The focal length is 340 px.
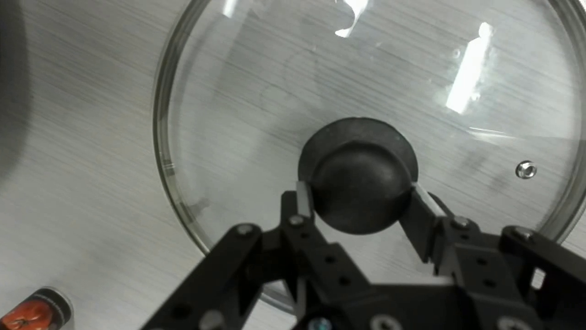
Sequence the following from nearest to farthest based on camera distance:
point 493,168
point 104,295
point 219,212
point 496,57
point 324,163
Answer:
1. point 324,163
2. point 496,57
3. point 493,168
4. point 219,212
5. point 104,295

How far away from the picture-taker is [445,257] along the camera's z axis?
0.362 feet

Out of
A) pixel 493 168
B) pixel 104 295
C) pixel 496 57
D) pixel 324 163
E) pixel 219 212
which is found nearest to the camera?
pixel 324 163

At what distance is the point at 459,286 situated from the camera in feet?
0.292

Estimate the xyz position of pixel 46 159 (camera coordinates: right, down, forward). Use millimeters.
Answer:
(-193, -5, 261)

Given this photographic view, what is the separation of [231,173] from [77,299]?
210mm

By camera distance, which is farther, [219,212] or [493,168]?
[219,212]

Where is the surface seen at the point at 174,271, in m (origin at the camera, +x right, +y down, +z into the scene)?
(-0.098, 0.086, 0.274)

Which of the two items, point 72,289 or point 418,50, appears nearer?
point 418,50

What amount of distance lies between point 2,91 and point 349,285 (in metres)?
0.291

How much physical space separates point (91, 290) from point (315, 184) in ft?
0.862

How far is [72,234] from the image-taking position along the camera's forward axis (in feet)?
0.930

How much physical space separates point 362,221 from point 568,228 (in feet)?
0.419

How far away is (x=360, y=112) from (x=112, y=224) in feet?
0.702

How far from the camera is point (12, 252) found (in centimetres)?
30.6

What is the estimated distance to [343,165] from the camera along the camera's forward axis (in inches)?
5.86

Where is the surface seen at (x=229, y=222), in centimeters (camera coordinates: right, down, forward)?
(-4.8, 4.1, 24.7)

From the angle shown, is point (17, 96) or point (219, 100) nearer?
point (219, 100)

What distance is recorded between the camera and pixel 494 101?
7.22 inches

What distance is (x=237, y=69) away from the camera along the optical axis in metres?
0.206

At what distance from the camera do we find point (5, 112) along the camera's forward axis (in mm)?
253

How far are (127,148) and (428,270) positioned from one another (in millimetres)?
228

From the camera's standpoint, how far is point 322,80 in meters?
0.198
